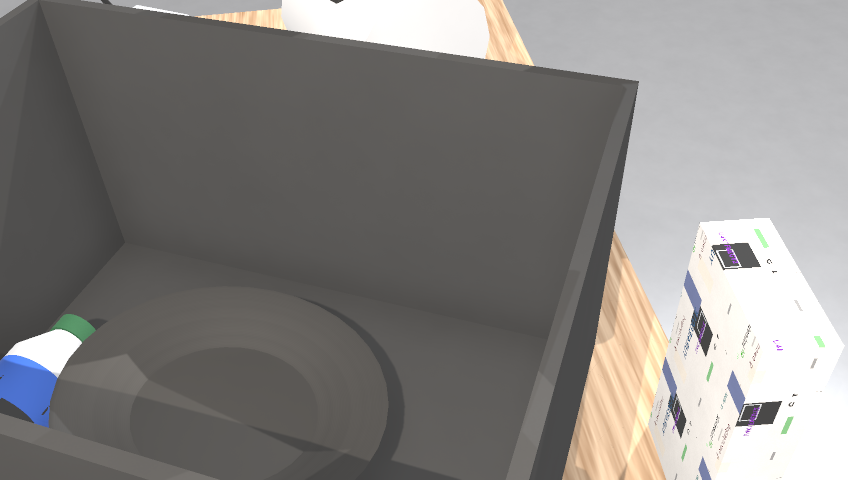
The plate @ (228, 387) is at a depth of 0.541 m.
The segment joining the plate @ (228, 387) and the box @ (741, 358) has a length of 0.316 m.
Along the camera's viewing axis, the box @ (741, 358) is 0.393 m out.
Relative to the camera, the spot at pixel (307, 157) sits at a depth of 0.567 m.
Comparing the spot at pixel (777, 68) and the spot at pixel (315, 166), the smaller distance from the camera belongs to the spot at pixel (315, 166).
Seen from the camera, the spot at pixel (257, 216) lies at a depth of 0.623 m.
